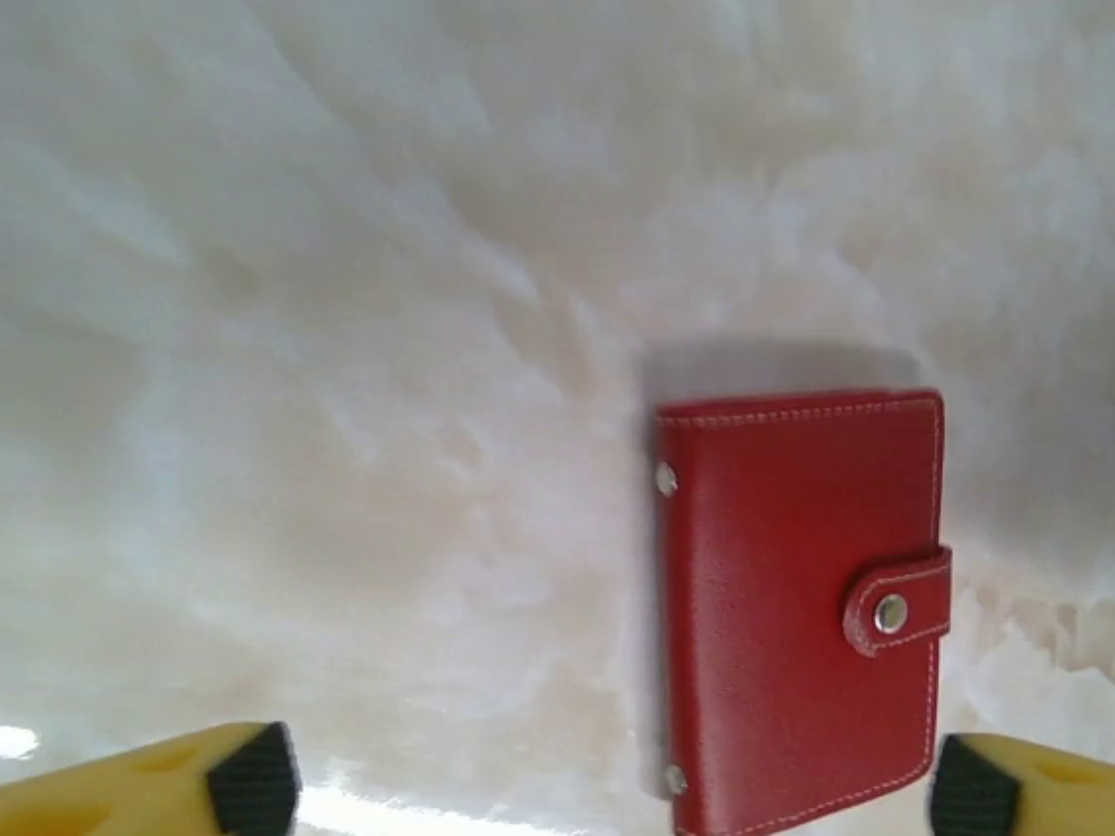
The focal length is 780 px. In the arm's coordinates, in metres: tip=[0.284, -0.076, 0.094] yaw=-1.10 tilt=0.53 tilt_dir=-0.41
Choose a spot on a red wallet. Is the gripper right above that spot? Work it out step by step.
Red wallet: pixel (807, 563)
Going straight down, the gripper lands at: (454, 591)
Error right in the image ≈ 0.077 m
Error up in the image ≈ 0.004 m
Image right, in the arm's axes = (cos(yaw), sin(yaw)) = (cos(-1.10), sin(-1.10)) = (0.454, -0.891)
Image up, in the arm's axes = (-sin(yaw), cos(yaw)) = (0.891, 0.454)
Move = error right * image right + error up * image up = 0.077 * (0.454, -0.891) + 0.004 * (0.891, 0.454) = (0.039, -0.067) m
New position = tip + move = (0.284, -0.076) + (0.039, -0.067) = (0.323, -0.143) m
Distance to move = sqrt(0.039^2 + (-0.067)^2) = 0.078 m
Lined up (within 0.02 m)? 0.078 >= 0.02, so no
